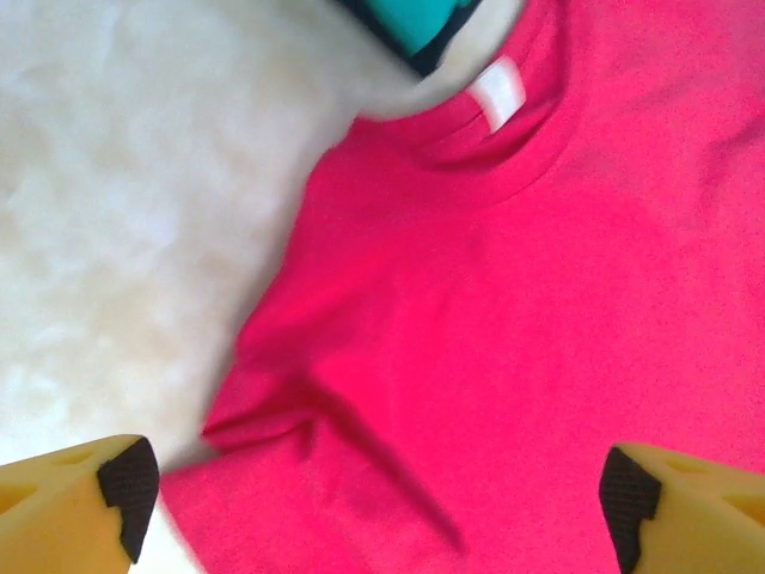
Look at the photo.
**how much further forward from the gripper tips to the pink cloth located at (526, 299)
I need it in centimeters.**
15.6

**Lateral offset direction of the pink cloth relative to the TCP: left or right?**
right

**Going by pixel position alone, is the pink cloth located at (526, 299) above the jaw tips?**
yes

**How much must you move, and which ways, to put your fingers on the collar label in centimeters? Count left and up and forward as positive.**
[-6.4, 5.7, 20.6]

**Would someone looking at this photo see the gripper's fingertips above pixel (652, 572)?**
yes

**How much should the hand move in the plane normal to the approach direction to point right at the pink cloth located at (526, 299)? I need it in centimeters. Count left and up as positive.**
[-7.9, -4.3]

